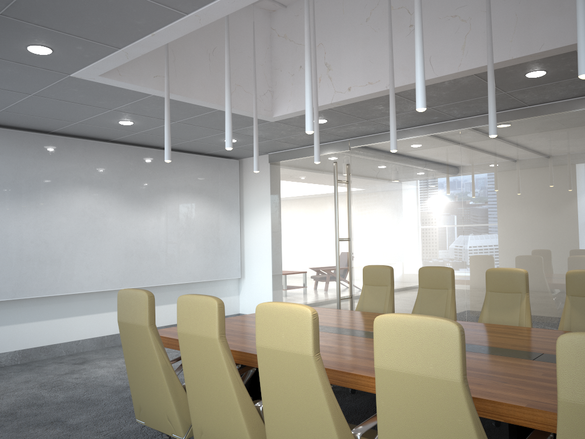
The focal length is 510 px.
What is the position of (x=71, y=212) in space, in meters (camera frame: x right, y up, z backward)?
(-3.49, 0.10, -8.00)

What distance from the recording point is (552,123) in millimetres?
6741

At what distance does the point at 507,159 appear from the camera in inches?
280

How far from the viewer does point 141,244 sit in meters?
8.91

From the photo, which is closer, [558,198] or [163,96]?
[163,96]

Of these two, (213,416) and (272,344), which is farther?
(213,416)

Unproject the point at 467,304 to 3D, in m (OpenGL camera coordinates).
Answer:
(2.58, -1.25, -7.48)

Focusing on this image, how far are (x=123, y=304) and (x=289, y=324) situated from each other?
1.74m

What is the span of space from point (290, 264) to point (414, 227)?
2.76 metres

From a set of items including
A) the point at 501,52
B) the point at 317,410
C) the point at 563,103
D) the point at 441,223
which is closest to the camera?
the point at 317,410

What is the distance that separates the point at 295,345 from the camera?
2.75 metres

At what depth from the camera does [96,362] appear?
7.52 m

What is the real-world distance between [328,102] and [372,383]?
4213mm

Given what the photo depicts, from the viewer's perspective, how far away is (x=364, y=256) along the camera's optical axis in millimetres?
8694

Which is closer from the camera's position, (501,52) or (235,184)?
(501,52)

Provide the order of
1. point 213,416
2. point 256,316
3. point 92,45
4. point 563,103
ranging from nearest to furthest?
point 256,316
point 213,416
point 92,45
point 563,103

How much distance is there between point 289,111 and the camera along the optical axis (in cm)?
697

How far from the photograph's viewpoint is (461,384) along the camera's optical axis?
2.14 m

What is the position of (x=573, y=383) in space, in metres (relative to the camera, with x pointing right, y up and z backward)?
(1.03, -0.60, -1.85)

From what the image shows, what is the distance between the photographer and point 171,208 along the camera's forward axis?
9.41 m

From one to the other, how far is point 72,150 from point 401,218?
539 cm

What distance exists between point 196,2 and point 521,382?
3.34 m

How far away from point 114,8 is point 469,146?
215 inches
